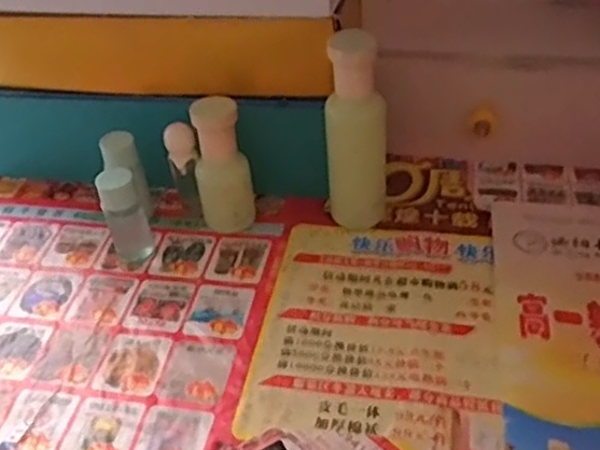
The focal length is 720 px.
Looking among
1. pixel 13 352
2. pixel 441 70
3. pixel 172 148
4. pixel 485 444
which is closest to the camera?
pixel 485 444

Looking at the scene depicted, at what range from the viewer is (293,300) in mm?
519

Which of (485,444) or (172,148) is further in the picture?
(172,148)

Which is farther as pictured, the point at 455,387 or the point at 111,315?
the point at 111,315

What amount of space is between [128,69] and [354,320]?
287mm

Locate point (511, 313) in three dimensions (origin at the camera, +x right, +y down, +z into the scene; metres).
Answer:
(0.144, 0.061, 0.491)

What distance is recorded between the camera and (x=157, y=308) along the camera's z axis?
519 mm

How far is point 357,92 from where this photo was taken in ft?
1.632

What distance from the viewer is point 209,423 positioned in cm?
44.4

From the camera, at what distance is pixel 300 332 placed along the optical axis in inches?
19.50

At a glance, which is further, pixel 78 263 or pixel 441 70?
pixel 441 70

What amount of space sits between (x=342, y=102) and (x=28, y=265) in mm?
281

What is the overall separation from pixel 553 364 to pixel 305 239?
0.208m

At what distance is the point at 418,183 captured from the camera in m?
0.626

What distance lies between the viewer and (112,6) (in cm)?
57.4

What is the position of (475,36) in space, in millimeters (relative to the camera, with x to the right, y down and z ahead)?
(178, -191, 727)

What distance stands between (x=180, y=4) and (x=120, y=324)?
251 mm

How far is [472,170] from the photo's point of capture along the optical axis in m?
0.624

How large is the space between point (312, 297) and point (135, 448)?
0.162 m

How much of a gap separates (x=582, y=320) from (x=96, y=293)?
346 millimetres

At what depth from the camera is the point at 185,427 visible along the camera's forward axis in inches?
17.45

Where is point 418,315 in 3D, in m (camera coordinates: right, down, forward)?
(0.083, 0.063, 0.500)

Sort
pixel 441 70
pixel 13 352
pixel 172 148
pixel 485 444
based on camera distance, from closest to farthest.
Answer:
pixel 485 444
pixel 13 352
pixel 172 148
pixel 441 70
